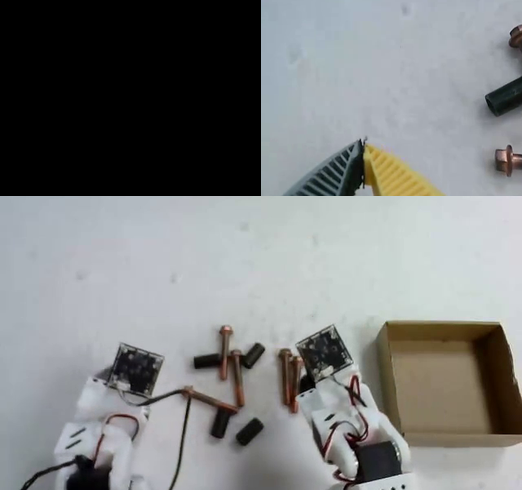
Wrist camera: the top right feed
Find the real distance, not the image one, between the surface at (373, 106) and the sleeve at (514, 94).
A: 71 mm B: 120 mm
B
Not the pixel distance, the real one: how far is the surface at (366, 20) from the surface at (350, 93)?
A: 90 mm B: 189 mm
A
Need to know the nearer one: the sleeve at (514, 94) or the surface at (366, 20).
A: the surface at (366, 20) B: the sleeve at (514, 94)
B
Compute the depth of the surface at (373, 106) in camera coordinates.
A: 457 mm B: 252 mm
B
